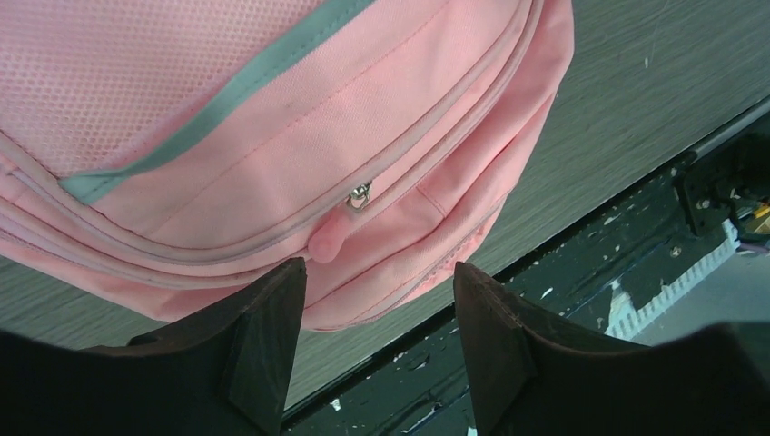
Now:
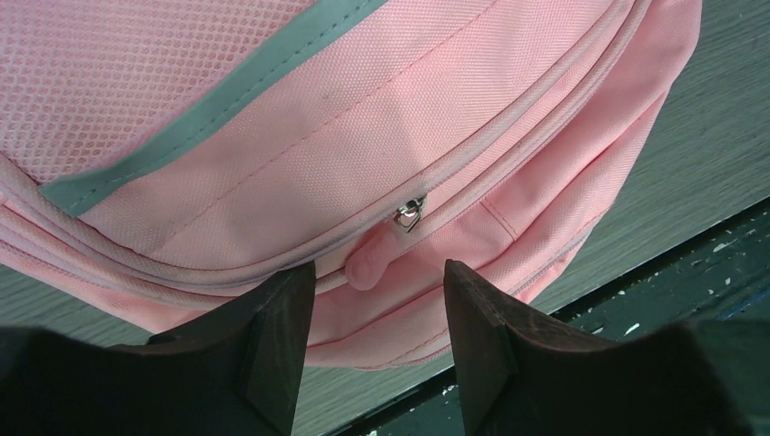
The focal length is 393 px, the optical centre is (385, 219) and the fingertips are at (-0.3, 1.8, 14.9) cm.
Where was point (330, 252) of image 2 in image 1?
[296, 233]
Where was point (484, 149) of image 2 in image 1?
[416, 142]
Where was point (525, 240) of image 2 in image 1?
[452, 217]
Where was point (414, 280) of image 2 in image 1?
[366, 253]
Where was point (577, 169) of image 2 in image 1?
[490, 158]
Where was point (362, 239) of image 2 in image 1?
[321, 221]
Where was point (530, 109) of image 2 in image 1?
[451, 109]
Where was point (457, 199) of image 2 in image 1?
[397, 185]
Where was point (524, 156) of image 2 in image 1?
[450, 147]
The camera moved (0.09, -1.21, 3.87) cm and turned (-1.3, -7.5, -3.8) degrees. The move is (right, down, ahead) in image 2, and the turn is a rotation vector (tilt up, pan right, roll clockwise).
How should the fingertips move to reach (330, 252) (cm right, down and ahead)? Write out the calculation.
Match in image 1: (296, 233)
Lens distortion: small
Without the rotation = (296, 233) rotated by (1.3, 7.5, 3.8) degrees = (348, 220)
Shift in y = 220 - 252 = -32 px
Pixels from centre = 220 - 219 = 1 px
Depth = (focal length * move down - pixels from centre * move ahead) / shift = (393 * (-1.21) - 1 * 3.87) / (-32) = (-475.53 - 3.87) / (-32) = -479.4 / (-32) = 15.0 cm
Right of the camera = (x - centre x) * depth / focal length = (330 - 385) * 15.0 / 393 = -2.1 cm
Down from the camera = (y - centre y) * depth / focal length = (252 - 219) * 15.0 / 393 = 1.3 cm
From the fingertips = (right, down, depth) - fingertips = (-2.1, 1.3, 15.0) - (-0.3, 1.8, 14.9) = (-1.8, -0.5, 0.1) cm
Between the fingers? yes
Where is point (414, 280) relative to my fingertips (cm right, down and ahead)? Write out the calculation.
Match in image 1: (366, 253)
Lens distortion: small
Without the rotation = (366, 253) rotated by (1.3, 7.5, 3.8) degrees = (416, 244)
Shift in y = 244 - 280 = -36 px
Pixels from centre = 244 - 219 = 25 px
Depth = (focal length * move down - pixels from centre * move ahead) / shift = (393 * (-1.21) - 25 * 3.87) / (-36) = (-475.53 - 96.75) / (-36) = -572.28 / (-36) = 15.9 cm
Right of the camera = (x - centre x) * depth / focal length = (414 - 385) * 15.9 / 393 = 1.2 cm
Down from the camera = (y - centre y) * depth / focal length = (280 - 219) * 15.9 / 393 = 2.5 cm
From the fingertips = (right, down, depth) - fingertips = (1.2, 2.5, 15.9) - (-0.3, 1.8, 14.9) = (1.5, 0.7, 1.0) cm
Between the fingers? maybe
